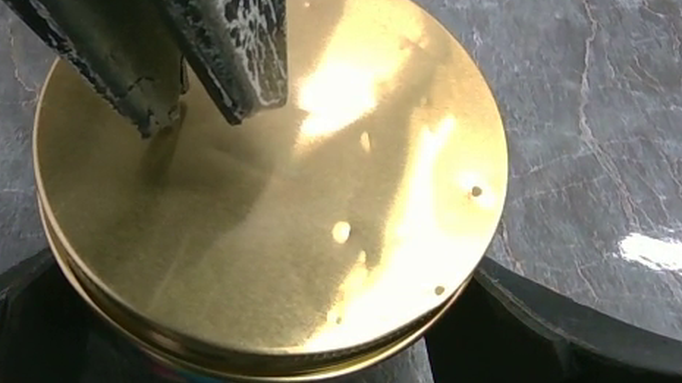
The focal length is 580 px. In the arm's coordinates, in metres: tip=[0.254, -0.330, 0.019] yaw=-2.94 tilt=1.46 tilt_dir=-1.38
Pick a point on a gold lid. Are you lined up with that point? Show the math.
Gold lid: at (360, 195)
Going straight down, the gripper lands at: (258, 239)
Offset right in the image: about 0.012 m
Offset up in the image: about -0.020 m (measured parallel to the ground, though from here the point appears above the landing spot)
Image right, in the arm's axes = (cos(yaw), sin(yaw)) = (cos(-2.94), sin(-2.94)) = (-0.980, -0.200)
Image up, in the arm's axes = (-sin(yaw), cos(yaw)) = (0.200, -0.980)
Move = offset right * image right + offset up * image up = 0.012 * (-0.980, -0.200) + (-0.020) * (0.200, -0.980) = (-0.016, 0.017) m
Goal = tip + move = (0.254, -0.330) + (-0.016, 0.017) = (0.238, -0.313) m
Length of the move = sqrt((-0.016)^2 + 0.017^2) = 0.023 m
Lined up (within 0.02 m)? 0.023 >= 0.02, so no
